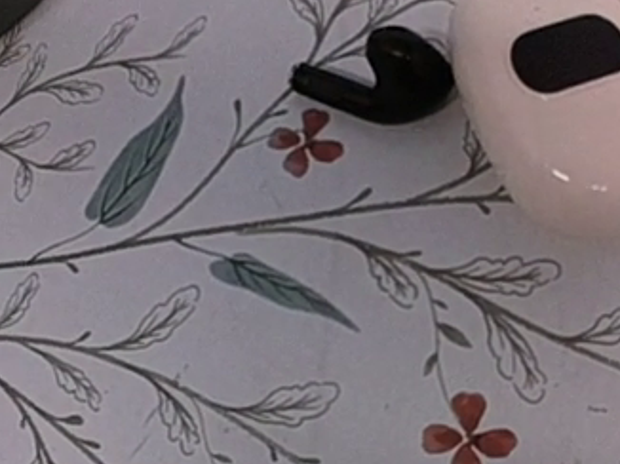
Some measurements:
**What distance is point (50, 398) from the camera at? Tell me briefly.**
I'd estimate 0.120 m.

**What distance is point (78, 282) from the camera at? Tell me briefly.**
I'd estimate 0.127 m.

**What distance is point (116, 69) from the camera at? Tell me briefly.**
I'd estimate 0.144 m.

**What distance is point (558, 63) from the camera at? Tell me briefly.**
I'd estimate 0.092 m.

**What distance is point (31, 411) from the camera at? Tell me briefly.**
I'd estimate 0.120 m.

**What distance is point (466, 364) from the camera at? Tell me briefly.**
I'd estimate 0.103 m.

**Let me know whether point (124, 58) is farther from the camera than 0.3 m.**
Nope

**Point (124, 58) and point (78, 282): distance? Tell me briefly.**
My estimate is 0.053 m.

